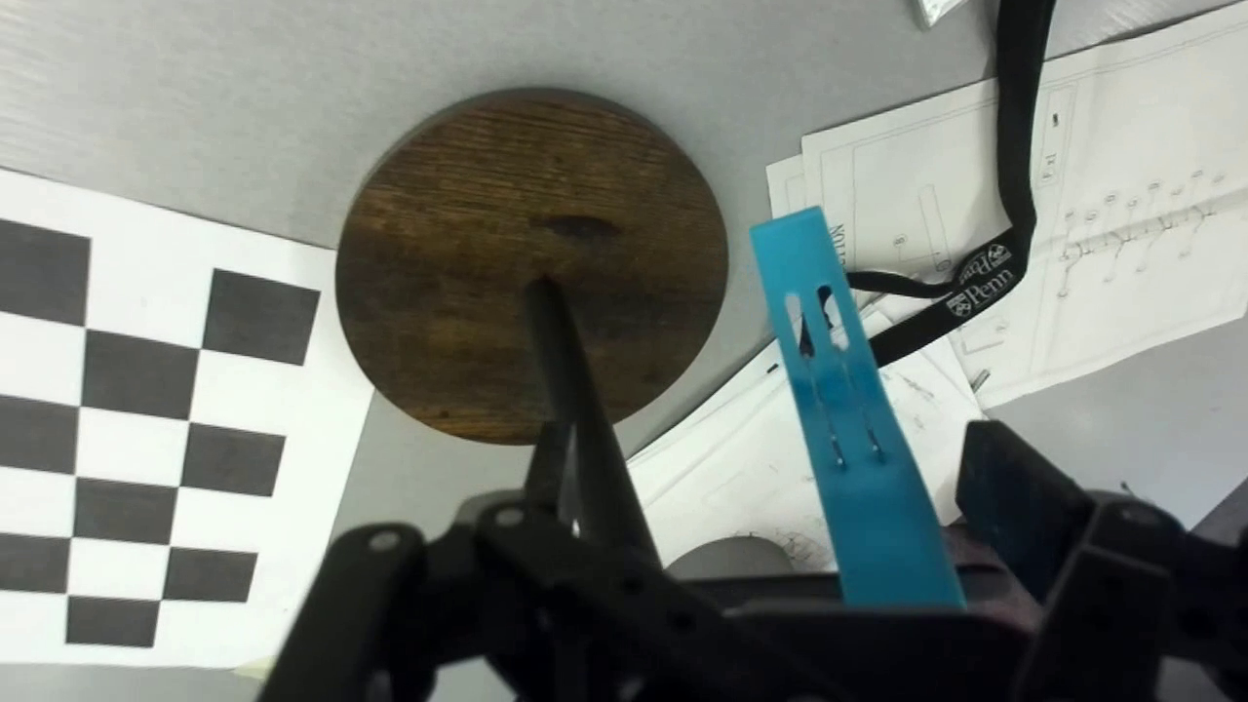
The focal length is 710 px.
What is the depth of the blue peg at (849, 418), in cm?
16.2
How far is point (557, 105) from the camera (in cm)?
26.0
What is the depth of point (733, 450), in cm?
39.8
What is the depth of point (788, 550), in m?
0.464
